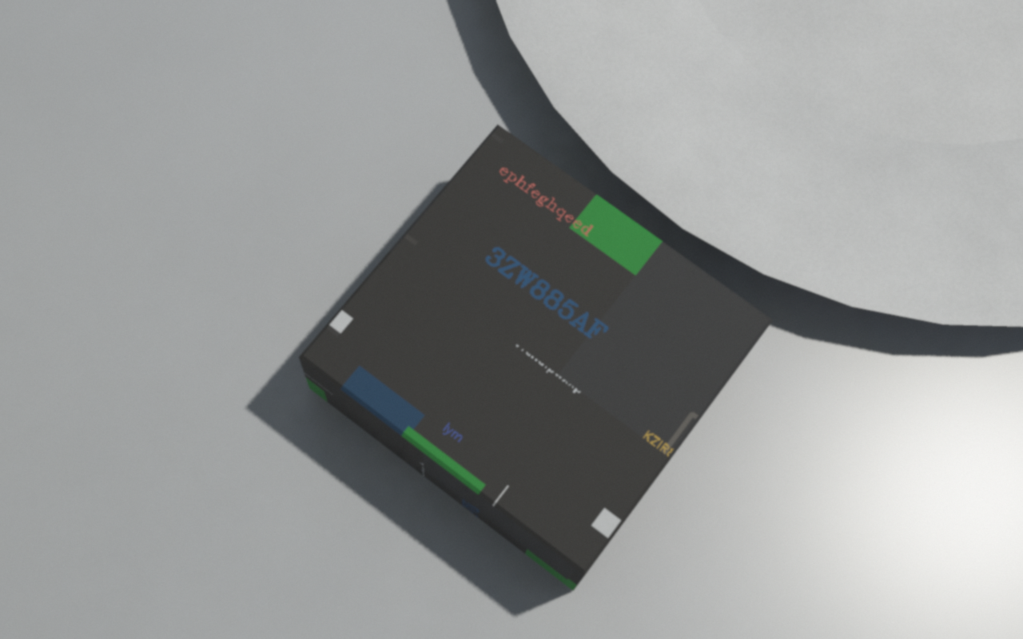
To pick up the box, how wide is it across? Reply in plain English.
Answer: I'd say 7.7 cm.
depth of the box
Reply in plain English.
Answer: About 30.1 cm.
